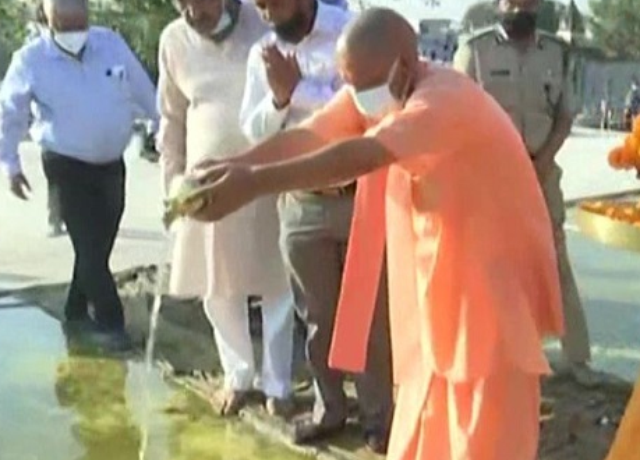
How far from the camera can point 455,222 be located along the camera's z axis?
3.62m

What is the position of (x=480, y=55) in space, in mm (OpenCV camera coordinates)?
(668, -729, 5130)

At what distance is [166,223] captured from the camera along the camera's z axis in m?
3.43

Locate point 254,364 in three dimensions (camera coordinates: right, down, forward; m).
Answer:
(-0.28, 0.58, 5.29)

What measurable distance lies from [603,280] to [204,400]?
3.05 metres

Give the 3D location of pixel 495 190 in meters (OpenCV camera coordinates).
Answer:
(0.52, -0.12, 3.62)

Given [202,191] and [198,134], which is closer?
[202,191]

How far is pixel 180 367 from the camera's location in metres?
5.72

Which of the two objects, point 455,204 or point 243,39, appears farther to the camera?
point 243,39

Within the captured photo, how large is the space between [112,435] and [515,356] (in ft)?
6.48

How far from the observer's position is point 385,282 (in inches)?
175

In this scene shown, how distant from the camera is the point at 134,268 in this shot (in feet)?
24.9

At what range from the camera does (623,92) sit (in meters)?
18.2

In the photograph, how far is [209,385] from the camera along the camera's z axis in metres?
5.41

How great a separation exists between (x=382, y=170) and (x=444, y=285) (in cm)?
46

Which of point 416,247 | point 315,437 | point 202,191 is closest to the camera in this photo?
point 202,191

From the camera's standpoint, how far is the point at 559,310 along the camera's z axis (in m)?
3.81

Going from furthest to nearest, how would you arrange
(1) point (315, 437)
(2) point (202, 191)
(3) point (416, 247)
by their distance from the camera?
(1) point (315, 437)
(3) point (416, 247)
(2) point (202, 191)

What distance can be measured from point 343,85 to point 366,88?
0.57 metres

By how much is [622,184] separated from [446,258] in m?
6.88

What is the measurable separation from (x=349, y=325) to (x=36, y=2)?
3.40 meters

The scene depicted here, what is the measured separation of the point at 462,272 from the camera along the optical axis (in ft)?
11.9

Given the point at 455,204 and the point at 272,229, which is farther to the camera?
the point at 272,229
